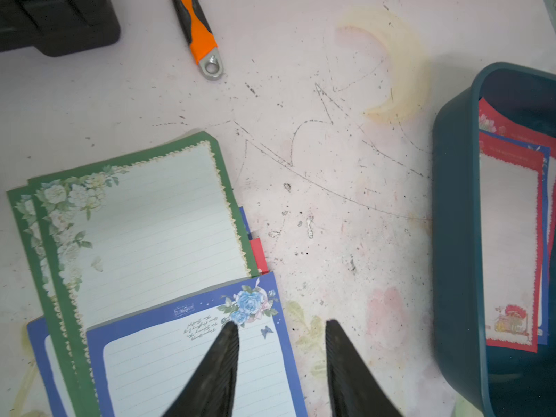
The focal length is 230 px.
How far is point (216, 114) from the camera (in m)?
0.25
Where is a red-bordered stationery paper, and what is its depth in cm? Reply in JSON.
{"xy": [512, 317], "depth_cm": 29.1}
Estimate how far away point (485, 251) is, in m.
0.29
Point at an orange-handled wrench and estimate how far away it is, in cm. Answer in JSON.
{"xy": [195, 25], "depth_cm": 24.0}
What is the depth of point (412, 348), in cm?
26.9
